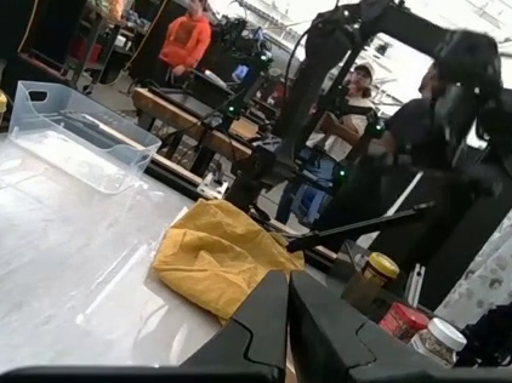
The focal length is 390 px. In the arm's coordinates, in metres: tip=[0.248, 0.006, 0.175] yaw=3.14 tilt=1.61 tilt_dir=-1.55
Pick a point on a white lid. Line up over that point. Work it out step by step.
White lid: at (443, 331)
Where the gripper would land: below the picture
Gap right in the picture ≈ 0.292 m
Gap up in the picture ≈ 0.308 m
Picture right, in the arm's axes = (cos(yaw), sin(yaw)) = (cos(3.14), sin(3.14)) = (-1.000, 0.002)
Picture up, in the arm's axes = (-sin(yaw), cos(yaw)) = (-0.002, -1.000)
Move = gap right × picture right + gap up × picture up = 0.292 × (-1.000, 0.002) + 0.308 × (-0.002, -1.000) = (-0.293, -0.307) m
Target = tip + move = (0.248, 0.006) + (-0.293, -0.307) = (-0.045, -0.301) m
Distance to move = √((-0.293)² + (-0.307)²) = 0.424 m
Already lined up (within 0.02 m)? 0.424 ≥ 0.02, so no
